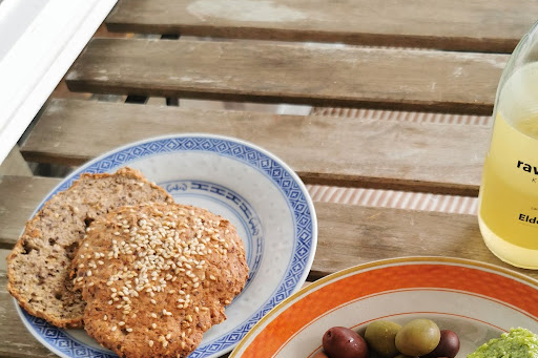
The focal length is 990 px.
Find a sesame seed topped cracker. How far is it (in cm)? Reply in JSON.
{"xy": [158, 279], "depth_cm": 52.1}
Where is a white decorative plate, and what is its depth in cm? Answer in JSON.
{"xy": [224, 195], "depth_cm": 59.6}
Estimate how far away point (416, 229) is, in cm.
58.5
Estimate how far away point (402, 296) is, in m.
0.518
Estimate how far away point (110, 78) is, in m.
0.703
